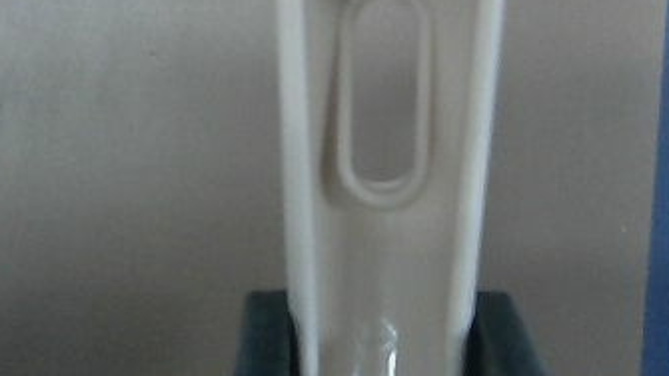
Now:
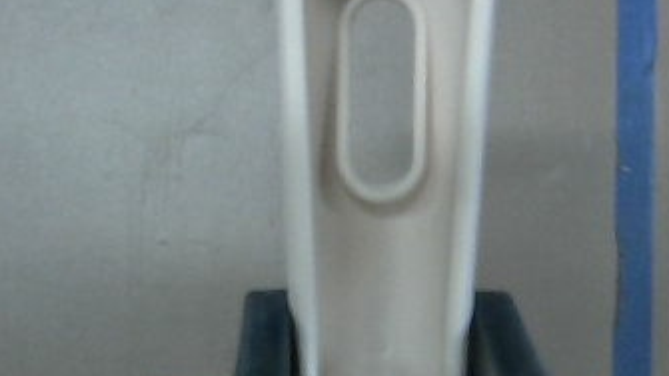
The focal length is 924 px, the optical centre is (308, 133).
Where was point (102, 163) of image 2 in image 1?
out of view
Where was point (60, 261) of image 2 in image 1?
out of view
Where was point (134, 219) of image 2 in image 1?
out of view
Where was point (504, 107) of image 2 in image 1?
out of view
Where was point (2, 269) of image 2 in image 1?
out of view
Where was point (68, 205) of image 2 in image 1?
out of view
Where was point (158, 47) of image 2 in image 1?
out of view
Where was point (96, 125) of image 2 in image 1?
out of view
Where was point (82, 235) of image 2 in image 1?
out of view
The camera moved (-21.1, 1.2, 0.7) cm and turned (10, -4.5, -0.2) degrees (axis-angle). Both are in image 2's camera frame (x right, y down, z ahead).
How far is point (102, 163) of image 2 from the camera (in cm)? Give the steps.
Match in image 1: out of view, so can't triangulate
Depth ≈ 25.6 cm
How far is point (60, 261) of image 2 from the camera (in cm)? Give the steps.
Match in image 1: out of view, so can't triangulate
Depth ≈ 25.3 cm
